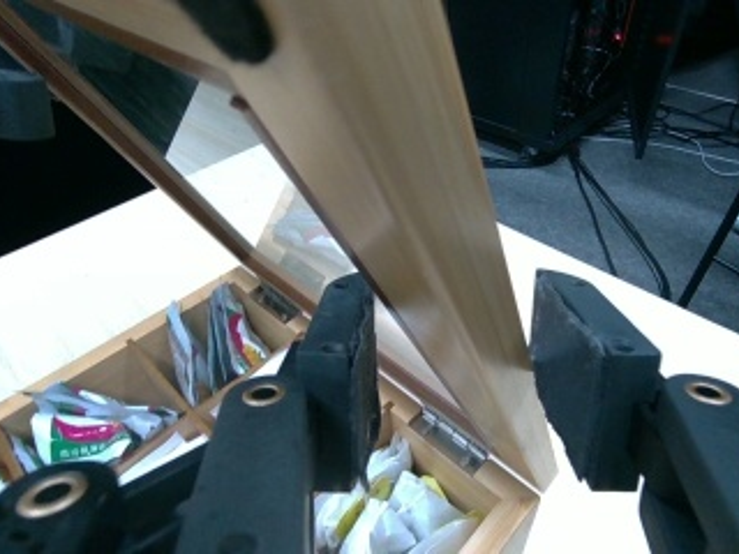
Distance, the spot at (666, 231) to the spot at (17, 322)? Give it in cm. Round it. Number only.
153
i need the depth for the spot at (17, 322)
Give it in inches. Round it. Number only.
17
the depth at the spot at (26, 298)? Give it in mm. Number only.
445
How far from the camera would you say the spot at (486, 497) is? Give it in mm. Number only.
215
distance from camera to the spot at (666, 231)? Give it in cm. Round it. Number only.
141
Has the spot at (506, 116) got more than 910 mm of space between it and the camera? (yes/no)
yes
